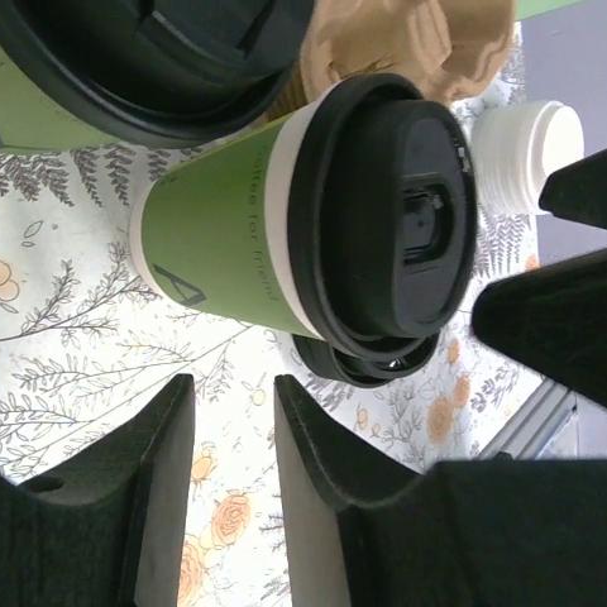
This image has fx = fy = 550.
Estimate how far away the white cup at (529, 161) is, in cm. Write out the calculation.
Real size ≈ 8.8 cm
Opposite edges: (522, 104), (537, 213)
Size in pixels = √((537 - 522)² + (213 - 104)²) = 110 px
Distance = focal length · real size / size in pixels = 550 · 8.8 / 110 = 44.0 cm
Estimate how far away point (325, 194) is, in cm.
14.9
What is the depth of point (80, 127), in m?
0.13
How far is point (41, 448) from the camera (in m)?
0.21
